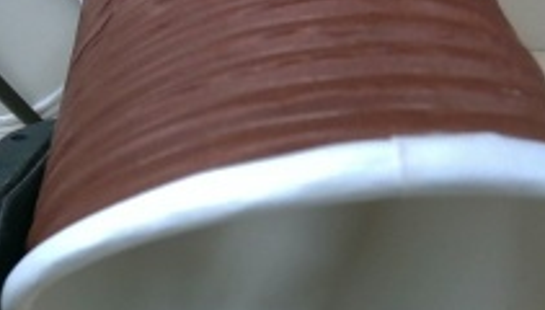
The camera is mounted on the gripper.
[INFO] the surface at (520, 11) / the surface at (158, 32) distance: 9.0 inches
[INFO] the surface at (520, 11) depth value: 9.8 inches
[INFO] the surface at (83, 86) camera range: 2.7 inches
